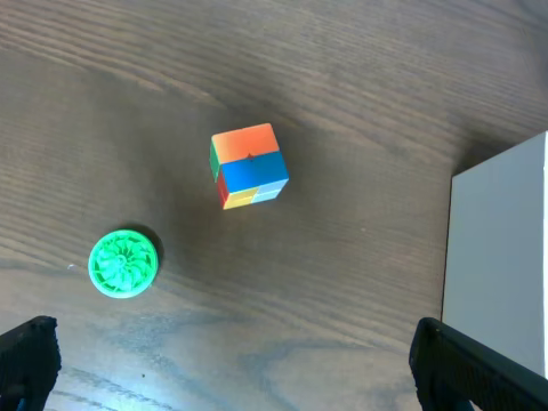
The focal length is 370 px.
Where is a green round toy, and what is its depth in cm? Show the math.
Location: (125, 260)
Endpoints: (89, 263), (158, 263)
Apparent size = 158 - 89 = 69 px
Physical size ≈ 5.1 cm
Depth = focal length · physical size / apparent size = 370 · 5.1 / 69 = 27.3 cm
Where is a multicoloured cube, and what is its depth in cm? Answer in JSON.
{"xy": [246, 158], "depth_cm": 28.6}
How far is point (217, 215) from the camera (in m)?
0.323
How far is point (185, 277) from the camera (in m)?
0.306
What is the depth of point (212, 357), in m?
0.292
